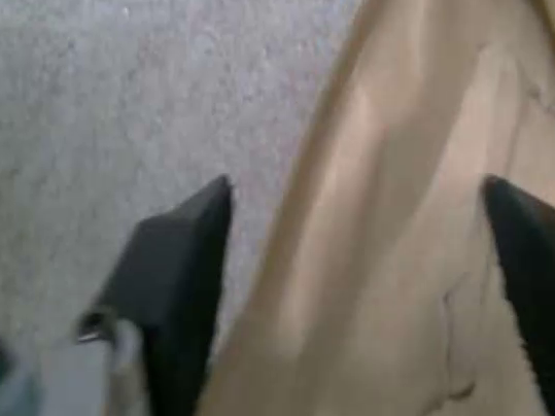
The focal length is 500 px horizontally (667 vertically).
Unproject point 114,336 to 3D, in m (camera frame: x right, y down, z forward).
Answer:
(-0.025, 0.015, 0.081)

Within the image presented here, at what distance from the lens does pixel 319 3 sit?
0.170 m

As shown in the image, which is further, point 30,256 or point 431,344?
point 30,256

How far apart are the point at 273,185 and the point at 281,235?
0.016 metres

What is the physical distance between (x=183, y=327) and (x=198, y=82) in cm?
9.7

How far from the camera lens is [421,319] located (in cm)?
13.6

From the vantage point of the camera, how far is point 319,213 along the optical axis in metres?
0.141

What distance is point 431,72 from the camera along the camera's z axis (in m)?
0.140

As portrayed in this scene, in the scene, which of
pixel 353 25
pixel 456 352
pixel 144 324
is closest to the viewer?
pixel 144 324

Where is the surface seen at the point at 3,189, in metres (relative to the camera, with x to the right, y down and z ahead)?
(-0.095, -0.005, 0.182)

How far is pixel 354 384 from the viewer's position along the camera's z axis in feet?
0.450

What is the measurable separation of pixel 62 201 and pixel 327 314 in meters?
0.096

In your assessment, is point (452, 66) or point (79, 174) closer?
point (452, 66)

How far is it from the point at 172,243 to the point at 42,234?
94mm

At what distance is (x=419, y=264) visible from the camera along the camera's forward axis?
0.138m

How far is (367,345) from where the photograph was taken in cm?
13.8

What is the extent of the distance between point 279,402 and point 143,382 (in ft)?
0.205

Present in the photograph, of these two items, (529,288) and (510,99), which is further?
(510,99)

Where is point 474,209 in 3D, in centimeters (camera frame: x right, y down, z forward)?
(5.4, 0.0, 13.6)

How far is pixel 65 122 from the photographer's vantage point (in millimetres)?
182

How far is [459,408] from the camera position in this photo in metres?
0.132

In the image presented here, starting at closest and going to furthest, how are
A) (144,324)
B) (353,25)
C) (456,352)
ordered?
(144,324), (456,352), (353,25)

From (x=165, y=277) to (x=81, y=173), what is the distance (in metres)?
0.097
